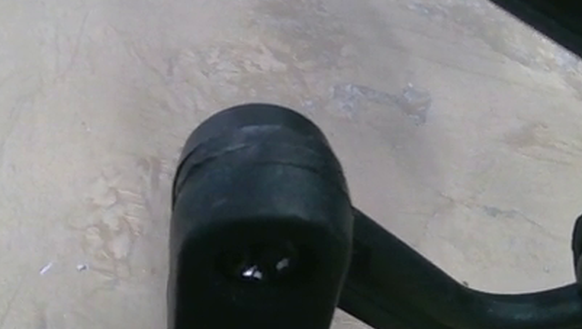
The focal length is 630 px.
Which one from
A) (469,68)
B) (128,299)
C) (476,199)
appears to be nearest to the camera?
(128,299)

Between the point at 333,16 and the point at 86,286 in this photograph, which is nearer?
the point at 86,286

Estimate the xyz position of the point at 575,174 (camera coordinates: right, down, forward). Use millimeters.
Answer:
(146, 6, 324)

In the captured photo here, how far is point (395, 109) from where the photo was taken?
34.2cm

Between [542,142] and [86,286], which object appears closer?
[86,286]

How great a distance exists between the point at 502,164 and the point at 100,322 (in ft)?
0.692

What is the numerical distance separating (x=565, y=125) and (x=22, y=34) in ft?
0.992

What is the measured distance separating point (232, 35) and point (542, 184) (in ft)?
0.621

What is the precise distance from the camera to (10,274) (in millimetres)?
224

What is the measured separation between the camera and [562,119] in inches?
14.14

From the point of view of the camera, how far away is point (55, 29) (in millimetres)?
349

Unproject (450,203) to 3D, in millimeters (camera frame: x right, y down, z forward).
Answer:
(74, 19, 292)

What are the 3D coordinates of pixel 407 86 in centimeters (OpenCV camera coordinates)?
(6.5, -4.3, 36.0)

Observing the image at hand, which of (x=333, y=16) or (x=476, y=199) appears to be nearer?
(x=476, y=199)

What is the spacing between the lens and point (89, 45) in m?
0.341

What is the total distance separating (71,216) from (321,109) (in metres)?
0.141

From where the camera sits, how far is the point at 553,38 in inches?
5.32

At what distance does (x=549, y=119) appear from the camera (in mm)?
357

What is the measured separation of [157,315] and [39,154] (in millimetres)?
101

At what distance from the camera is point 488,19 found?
43.7 cm

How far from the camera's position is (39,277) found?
22.6cm

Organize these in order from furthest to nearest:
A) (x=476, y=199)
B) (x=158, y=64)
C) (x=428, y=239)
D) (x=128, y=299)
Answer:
1. (x=158, y=64)
2. (x=476, y=199)
3. (x=428, y=239)
4. (x=128, y=299)

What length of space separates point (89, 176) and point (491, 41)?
27.3cm
